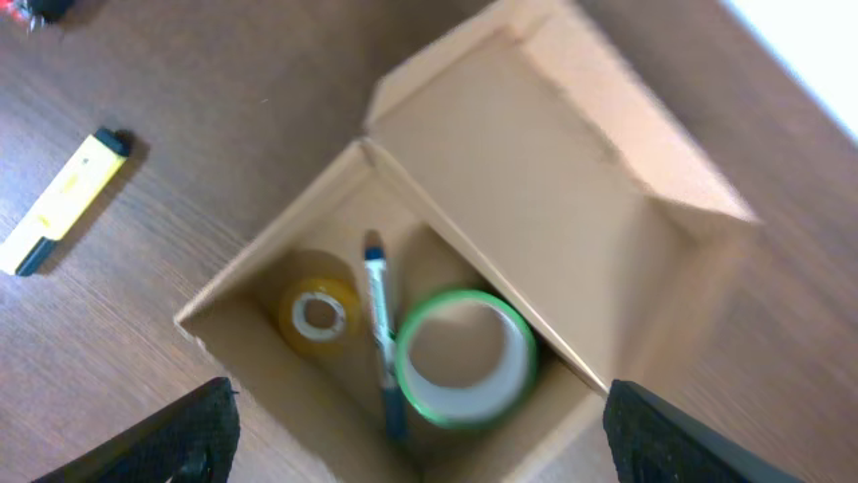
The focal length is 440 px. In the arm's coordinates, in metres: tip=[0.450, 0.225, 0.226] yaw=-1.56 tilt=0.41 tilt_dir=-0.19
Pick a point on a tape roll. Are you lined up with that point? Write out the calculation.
Tape roll: pixel (469, 407)
Going straight down, the gripper lands at: (398, 278)
Offset right in the picture ≈ 0.049 m
Offset up in the picture ≈ -0.088 m
Picture right, in the arm's axes = (cos(yaw), sin(yaw)) = (cos(-1.56), sin(-1.56)) = (0.011, -1.000)
Picture up, in the arm's axes = (-sin(yaw), cos(yaw)) = (1.000, 0.011)
Move = offset right * picture right + offset up * picture up = 0.049 * (0.011, -1.000) + (-0.088) * (1.000, 0.011) = (-0.087, -0.050) m
Target = tip + move = (0.450, 0.225) + (-0.087, -0.050) = (0.363, 0.175) m
Length of the move = sqrt((-0.087)^2 + (-0.050)^2) = 0.100 m
Lined up (within 0.02 m)? 0.100 >= 0.02, so no
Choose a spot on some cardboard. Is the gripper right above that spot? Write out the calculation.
Cardboard: pixel (534, 187)
Going straight down, the gripper lands at: (398, 278)
Offset right in the picture ≈ 0.079 m
Offset up in the picture ≈ 0.062 m
Picture right, in the arm's axes = (cos(yaw), sin(yaw)) = (cos(-1.56), sin(-1.56)) = (0.011, -1.000)
Picture up, in the arm's axes = (-sin(yaw), cos(yaw)) = (1.000, 0.011)
Move = offset right * picture right + offset up * picture up = 0.079 * (0.011, -1.000) + 0.062 * (1.000, 0.011) = (0.063, -0.078) m
Target = tip + move = (0.450, 0.225) + (0.063, -0.078) = (0.513, 0.147) m
Length of the move = sqrt(0.063^2 + (-0.078)^2) = 0.100 m
Lined up (within 0.02 m)? 0.100 >= 0.02, so no
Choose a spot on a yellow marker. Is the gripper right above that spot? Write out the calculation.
Yellow marker: pixel (99, 156)
Going straight down, the gripper lands at: (398, 278)
Offset right in the picture ≈ -0.208 m
Offset up in the picture ≈ 0.084 m
Picture right, in the arm's axes = (cos(yaw), sin(yaw)) = (cos(-1.56), sin(-1.56)) = (0.011, -1.000)
Picture up, in the arm's axes = (-sin(yaw), cos(yaw)) = (1.000, 0.011)
Move = offset right * picture right + offset up * picture up = -0.208 * (0.011, -1.000) + 0.084 * (1.000, 0.011) = (0.082, 0.209) m
Target = tip + move = (0.450, 0.225) + (0.082, 0.209) = (0.532, 0.434) m
Length of the move = sqrt(0.082^2 + 0.209^2) = 0.225 m
Lined up (within 0.02 m)? 0.225 >= 0.02, so no
